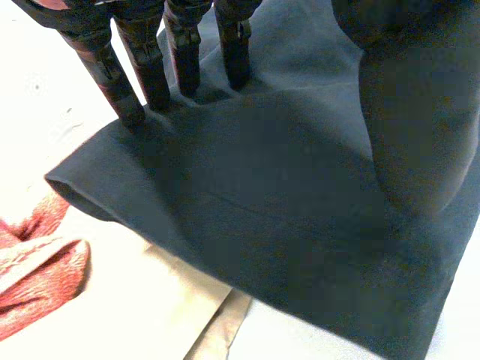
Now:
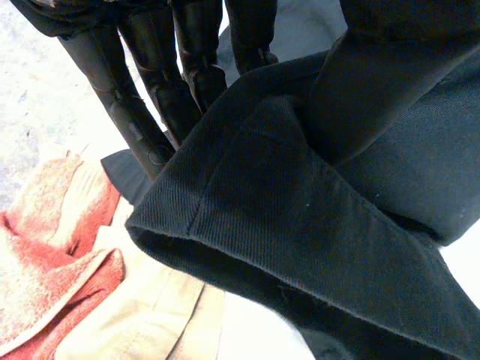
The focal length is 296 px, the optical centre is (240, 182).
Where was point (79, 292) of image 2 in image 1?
[5, 296]
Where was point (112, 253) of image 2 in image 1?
[73, 244]
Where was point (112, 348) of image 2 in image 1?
out of view
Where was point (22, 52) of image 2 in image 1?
out of view
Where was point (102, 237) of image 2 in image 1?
[69, 219]
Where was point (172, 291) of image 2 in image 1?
[142, 332]
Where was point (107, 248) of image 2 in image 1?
[67, 237]
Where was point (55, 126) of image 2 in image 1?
[68, 85]
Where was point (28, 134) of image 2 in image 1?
[36, 88]
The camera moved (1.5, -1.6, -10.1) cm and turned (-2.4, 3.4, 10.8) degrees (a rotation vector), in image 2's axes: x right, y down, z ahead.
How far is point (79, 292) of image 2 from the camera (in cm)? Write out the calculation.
In image 1: (5, 296)
Lens distortion: small
Without the rotation = (5, 296) rotated by (2.4, -3.4, -10.8) degrees = (6, 332)
Shift in x = 6 − 79 = -73 px
Pixels from centre = 6 − 240 = -234 px
Depth = (focal length × move right − pixels from centre × move ahead) ÷ shift = (296 × 1.5 − (-234) × (-10.1)) ÷ (-73) = (444 − 2363.4) ÷ (-73) = -1919.4 ÷ (-73) = 26.3 cm
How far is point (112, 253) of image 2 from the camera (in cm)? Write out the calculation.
In image 1: (73, 244)
Lens distortion: small
Without the rotation = (73, 244) rotated by (2.4, -3.4, -10.8) degrees = (65, 266)
Shift in x = 65 − 112 = -47 px
Pixels from centre = 65 − 240 = -175 px
Depth = (focal length × move right − pixels from centre × move ahead) ÷ shift = (296 × 1.5 − (-175) × (-10.1)) ÷ (-47) = (444 − 1767.5) ÷ (-47) = -1323.5 ÷ (-47) = 28.2 cm
